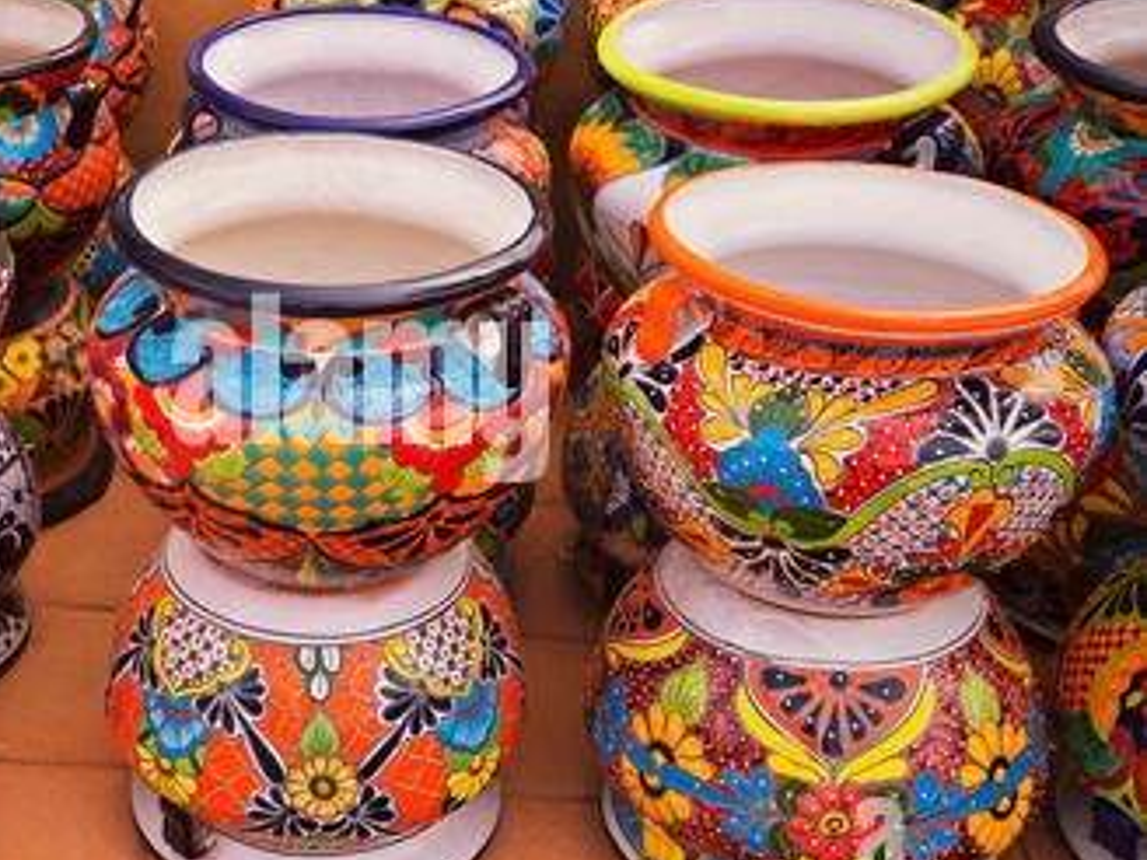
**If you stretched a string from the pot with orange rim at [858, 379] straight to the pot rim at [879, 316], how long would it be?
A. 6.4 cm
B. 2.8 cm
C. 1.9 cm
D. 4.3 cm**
A

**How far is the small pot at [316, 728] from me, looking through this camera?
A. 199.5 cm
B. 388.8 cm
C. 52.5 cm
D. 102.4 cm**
A

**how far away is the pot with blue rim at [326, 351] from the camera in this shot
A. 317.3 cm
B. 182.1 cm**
B

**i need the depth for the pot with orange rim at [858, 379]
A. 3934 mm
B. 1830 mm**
B

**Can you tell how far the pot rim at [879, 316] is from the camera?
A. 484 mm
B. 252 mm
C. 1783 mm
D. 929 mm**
C

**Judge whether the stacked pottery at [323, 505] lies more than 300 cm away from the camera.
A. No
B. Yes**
A

